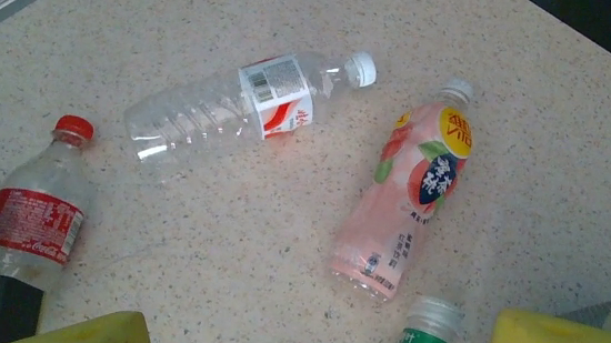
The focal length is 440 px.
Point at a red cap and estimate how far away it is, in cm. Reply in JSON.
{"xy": [74, 124], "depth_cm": 38.9}
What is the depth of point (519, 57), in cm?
47.1
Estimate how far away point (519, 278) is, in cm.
37.7
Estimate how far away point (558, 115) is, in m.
0.443
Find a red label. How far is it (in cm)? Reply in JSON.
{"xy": [28, 221], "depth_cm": 32.8}
